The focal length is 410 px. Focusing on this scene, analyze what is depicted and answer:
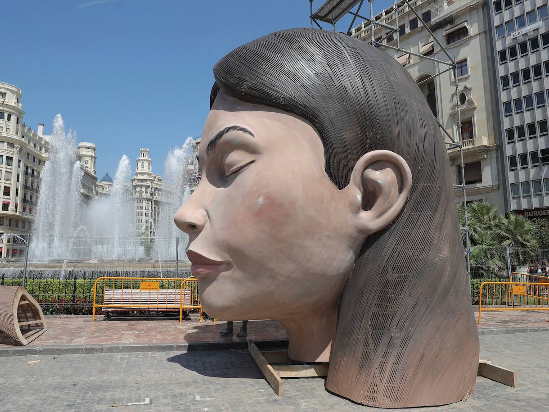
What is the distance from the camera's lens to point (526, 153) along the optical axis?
96.0 feet

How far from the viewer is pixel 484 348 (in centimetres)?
694

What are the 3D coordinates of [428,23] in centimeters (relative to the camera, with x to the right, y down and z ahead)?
(1292, -1532, 3408)

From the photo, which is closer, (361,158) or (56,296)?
(361,158)

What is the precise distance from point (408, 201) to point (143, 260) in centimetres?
1718

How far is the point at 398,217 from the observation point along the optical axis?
3.37 meters

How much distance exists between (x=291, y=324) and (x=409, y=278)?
1.39m

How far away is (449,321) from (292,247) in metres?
1.47

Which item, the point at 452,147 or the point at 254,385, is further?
the point at 452,147

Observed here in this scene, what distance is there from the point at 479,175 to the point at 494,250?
741 inches

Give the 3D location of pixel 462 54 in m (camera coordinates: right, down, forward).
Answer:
(15.11, -12.16, 32.51)

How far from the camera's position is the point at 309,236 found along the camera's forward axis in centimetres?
321

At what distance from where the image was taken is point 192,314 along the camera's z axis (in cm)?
1108

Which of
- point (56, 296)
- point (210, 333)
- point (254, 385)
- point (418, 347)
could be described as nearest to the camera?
point (418, 347)

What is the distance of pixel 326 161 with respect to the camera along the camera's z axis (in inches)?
133

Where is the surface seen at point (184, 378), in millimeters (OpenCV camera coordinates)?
(-1103, 2114, 4979)

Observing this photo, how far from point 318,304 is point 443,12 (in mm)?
36493

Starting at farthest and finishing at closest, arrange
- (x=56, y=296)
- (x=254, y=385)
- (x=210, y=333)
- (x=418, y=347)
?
1. (x=56, y=296)
2. (x=210, y=333)
3. (x=254, y=385)
4. (x=418, y=347)

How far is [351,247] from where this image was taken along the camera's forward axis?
338 centimetres

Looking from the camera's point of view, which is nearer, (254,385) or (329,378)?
(329,378)

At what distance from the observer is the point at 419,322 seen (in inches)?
129

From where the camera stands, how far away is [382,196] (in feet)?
10.8

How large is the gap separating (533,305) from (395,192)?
11784 mm
